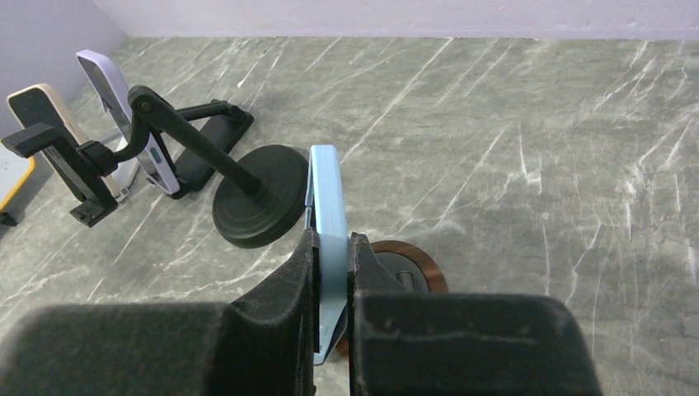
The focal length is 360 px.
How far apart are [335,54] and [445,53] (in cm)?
14.2

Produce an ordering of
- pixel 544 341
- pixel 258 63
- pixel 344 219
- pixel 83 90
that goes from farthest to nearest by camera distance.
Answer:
1. pixel 83 90
2. pixel 258 63
3. pixel 344 219
4. pixel 544 341

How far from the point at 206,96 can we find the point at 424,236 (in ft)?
1.33

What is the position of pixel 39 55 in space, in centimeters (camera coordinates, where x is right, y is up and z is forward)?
(-63.6, 28.3, 71.2)

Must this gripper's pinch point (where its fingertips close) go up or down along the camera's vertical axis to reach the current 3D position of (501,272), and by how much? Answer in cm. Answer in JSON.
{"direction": "down", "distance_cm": 3.2}

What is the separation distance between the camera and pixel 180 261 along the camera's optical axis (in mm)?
371

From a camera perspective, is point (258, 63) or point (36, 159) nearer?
point (258, 63)

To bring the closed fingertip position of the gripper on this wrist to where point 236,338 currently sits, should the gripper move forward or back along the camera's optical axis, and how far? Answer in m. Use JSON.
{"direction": "back", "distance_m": 0.115}

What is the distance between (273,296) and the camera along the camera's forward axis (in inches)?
3.14

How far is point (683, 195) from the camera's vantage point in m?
0.22

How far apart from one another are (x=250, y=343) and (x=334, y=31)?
47.5 cm

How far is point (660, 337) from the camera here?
7.48 inches

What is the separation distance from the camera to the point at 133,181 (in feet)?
1.60

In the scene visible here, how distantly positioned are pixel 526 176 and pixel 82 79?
3.015 ft

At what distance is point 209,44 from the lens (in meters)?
0.60

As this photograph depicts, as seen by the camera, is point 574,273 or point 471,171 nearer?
point 574,273

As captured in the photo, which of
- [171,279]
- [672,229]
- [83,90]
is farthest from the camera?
[83,90]

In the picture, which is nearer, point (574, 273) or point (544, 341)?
point (544, 341)

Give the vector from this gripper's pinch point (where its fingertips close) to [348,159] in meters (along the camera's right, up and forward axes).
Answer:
(-0.002, 0.054, 0.195)

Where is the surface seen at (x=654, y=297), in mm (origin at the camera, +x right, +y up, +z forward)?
(168, -57, 199)

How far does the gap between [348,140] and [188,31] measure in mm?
476

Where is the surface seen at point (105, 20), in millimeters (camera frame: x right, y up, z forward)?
(-553, 389, 782)

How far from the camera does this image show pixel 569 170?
0.25m

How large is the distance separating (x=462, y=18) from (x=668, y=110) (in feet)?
0.63

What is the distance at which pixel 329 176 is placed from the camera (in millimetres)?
153

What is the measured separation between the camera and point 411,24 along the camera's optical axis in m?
0.39

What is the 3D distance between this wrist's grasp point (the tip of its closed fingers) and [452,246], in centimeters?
13.7
